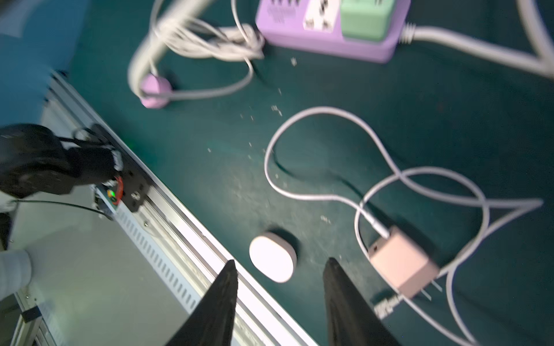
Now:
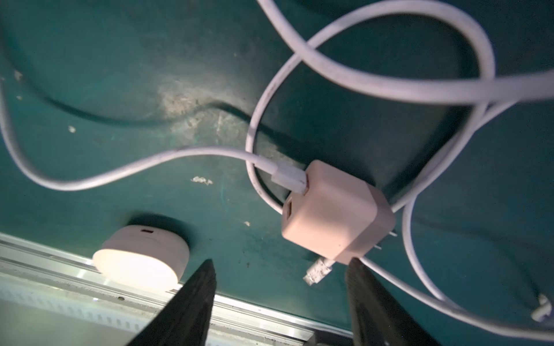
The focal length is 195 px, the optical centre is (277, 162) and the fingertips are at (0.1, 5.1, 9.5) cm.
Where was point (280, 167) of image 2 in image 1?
[376, 221]
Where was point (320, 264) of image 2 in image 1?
[386, 301]
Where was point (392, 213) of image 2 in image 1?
[438, 272]
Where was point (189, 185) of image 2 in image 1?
[316, 220]
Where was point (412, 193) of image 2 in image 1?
[452, 263]
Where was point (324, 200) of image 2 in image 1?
[396, 247]
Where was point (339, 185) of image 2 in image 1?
[406, 240]
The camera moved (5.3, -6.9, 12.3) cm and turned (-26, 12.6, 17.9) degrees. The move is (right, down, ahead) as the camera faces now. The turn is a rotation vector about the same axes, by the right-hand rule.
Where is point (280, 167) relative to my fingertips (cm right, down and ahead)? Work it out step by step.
In image 1: (376, 221)
Lens distortion: small, but non-square pixels can throw off triangulation
Depth by eye ≈ 9.5 cm
Right of the camera = (x - centre x) · depth / focal length = (280 - 277) · 9.5 / 195 = 0.1 cm
Down from the camera = (y - centre y) · depth / focal length = (167 - 162) · 9.5 / 195 = 0.2 cm
From the fingertips = (right, down, depth) - fingertips = (0.1, 0.2, 9.5) - (0.1, 5.1, 9.5) = (0.0, -4.9, 0.0) cm
Between the fingers? no
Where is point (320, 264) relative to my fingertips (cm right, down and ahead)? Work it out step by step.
In image 1: (386, 301)
Lens distortion: small
Without the rotation = (386, 301) rotated by (26, -12.6, -17.9) degrees = (341, 165)
Parallax in y = 165 - 264 = -99 px
Pixels from centre = 165 - 162 = 3 px
Depth = (focal length · move down - pixels from centre · move ahead) / parallax = (195 · (-6.9) - 3 · 12.3) / (-99) = (-1345.5 - 36.9) / (-99) = -1382.4 / (-99) = 14.0 cm
Right of the camera ≈ 3.1 cm
Down from the camera ≈ 6.9 cm
From the fingertips = (right, down, depth) - fingertips = (3.1, 6.9, 14.0) - (0.1, 5.1, 9.5) = (3.0, 1.8, 4.5) cm
Between the fingers? no
